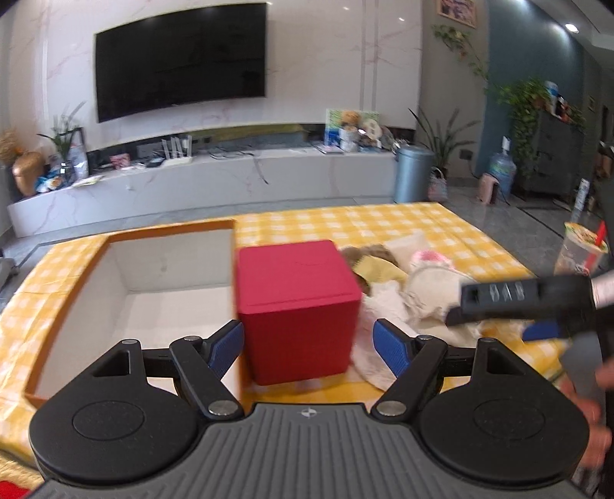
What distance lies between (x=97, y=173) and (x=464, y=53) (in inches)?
113.99

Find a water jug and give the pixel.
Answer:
(503, 172)

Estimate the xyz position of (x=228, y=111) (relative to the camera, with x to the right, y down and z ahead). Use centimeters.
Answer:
(-51.2, -92.3, 160.6)

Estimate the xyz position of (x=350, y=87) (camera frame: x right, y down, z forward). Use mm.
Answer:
(278, -1139, 1677)

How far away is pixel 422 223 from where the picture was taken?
2.128 feet

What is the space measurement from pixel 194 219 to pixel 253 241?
1.147 meters

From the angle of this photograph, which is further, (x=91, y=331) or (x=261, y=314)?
(x=91, y=331)

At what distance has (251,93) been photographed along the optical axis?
1.497 m

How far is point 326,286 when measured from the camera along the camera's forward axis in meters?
0.267

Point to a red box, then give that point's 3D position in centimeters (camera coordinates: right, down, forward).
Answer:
(297, 307), at (-1.0, 4.2, 24.2)

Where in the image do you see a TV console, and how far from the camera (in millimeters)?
(230, 180), 1619 millimeters

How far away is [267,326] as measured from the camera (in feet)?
0.803

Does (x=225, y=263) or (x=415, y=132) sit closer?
(x=225, y=263)

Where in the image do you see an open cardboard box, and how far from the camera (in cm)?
[127, 291], 39.7 cm

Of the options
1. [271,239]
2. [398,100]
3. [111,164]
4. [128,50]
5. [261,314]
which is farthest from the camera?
[398,100]

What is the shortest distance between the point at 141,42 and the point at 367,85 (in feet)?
4.958

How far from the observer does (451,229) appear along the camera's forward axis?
62.8 centimetres

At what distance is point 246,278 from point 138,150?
1832mm

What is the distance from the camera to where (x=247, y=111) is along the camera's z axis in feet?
5.361

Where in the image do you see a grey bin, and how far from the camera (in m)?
[413, 172], 1.652 m

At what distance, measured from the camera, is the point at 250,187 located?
167.0 centimetres

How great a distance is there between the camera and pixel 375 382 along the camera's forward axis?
290 mm
